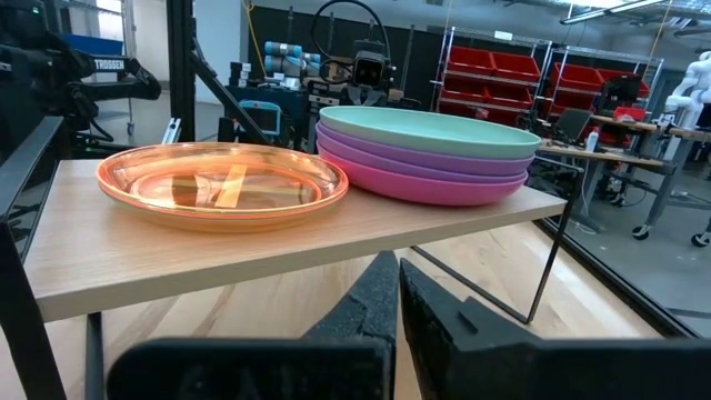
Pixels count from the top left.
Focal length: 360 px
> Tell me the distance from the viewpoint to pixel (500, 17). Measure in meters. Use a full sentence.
The distance between the lens and pixel (500, 17) is 4.060m.
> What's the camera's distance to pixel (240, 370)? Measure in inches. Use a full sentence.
Seen from the camera, pixel (240, 370) lies at a depth of 1.4in.
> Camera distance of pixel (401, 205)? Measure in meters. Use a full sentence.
The distance from the camera to pixel (401, 205) is 0.271m.
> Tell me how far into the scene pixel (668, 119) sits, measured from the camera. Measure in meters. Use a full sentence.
The camera sees pixel (668, 119) at a depth of 2.897m.
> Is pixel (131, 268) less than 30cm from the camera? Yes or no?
Yes.
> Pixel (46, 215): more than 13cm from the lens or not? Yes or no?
Yes.
